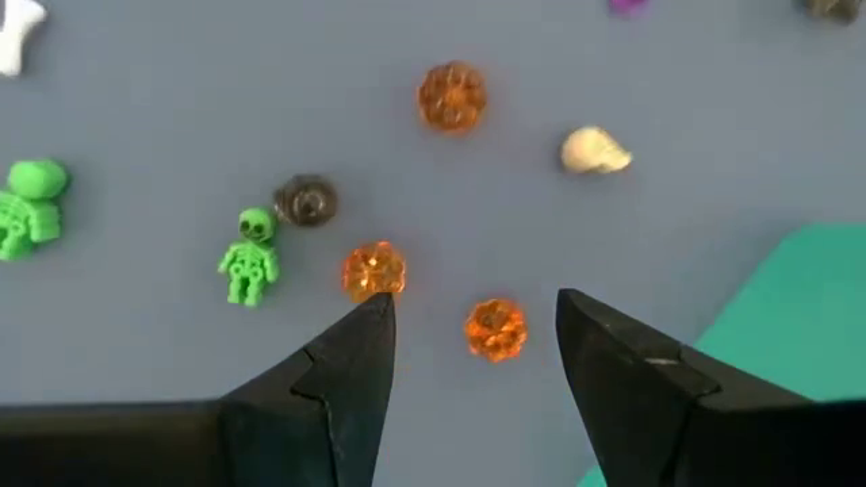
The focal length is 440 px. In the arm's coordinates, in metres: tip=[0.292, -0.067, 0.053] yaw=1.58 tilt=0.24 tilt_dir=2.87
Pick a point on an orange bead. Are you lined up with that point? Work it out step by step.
Orange bead: at (494, 329)
Going straight down, the gripper lands at: (447, 271)
Gap right in the picture ≈ 0.018 m
Gap up in the picture ≈ -0.021 m
Picture right, in the arm's axes = (cos(yaw), sin(yaw)) = (cos(1.58), sin(1.58)) = (-0.009, 1.000)
Picture up, in the arm's axes = (-sin(yaw), cos(yaw)) = (-1.000, -0.009)
Move = gap right × picture right + gap up × picture up = 0.018 × (-0.009, 1.000) + (-0.021) × (-1.000, -0.009) = (0.021, 0.018) m
New position = tip + move = (0.292, -0.067) + (0.021, 0.018) = (0.313, -0.049) m
Distance to move = √(0.021² + 0.018²) = 0.028 m
Lined up (within 0.02 m)? 0.028 ≥ 0.02, so no
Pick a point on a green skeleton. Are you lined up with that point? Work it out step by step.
Green skeleton: at (249, 264)
Going straight down, the gripper lands at: (447, 271)
Gap right in the picture ≈ -0.069 m
Gap up in the picture ≈ 0.006 m
Picture right, in the arm's axes = (cos(yaw), sin(yaw)) = (cos(1.58), sin(1.58)) = (-0.009, 1.000)
Picture up, in the arm's axes = (-sin(yaw), cos(yaw)) = (-1.000, -0.009)
Move = gap right × picture right + gap up × picture up = -0.069 × (-0.009, 1.000) + 0.006 × (-1.000, -0.009) = (-0.005, -0.069) m
New position = tip + move = (0.292, -0.067) + (-0.005, -0.069) = (0.287, -0.136) m
Distance to move = √((-0.005)² + (-0.069)²) = 0.069 m
Lined up (within 0.02 m)? 0.069 ≥ 0.02, so no
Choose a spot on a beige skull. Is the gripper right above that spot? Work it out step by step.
Beige skull: at (594, 150)
Going straight down, the gripper lands at: (447, 271)
Gap right in the picture ≈ 0.050 m
Gap up in the picture ≈ 0.046 m
Picture right, in the arm's axes = (cos(yaw), sin(yaw)) = (cos(1.58), sin(1.58)) = (-0.009, 1.000)
Picture up, in the arm's axes = (-sin(yaw), cos(yaw)) = (-1.000, -0.009)
Move = gap right × picture right + gap up × picture up = 0.050 × (-0.009, 1.000) + 0.046 × (-1.000, -0.009) = (-0.046, 0.050) m
New position = tip + move = (0.292, -0.067) + (-0.046, 0.050) = (0.246, -0.017) m
Distance to move = √((-0.046)² + 0.050²) = 0.068 m
Lined up (within 0.02 m)? 0.068 ≥ 0.02, so no
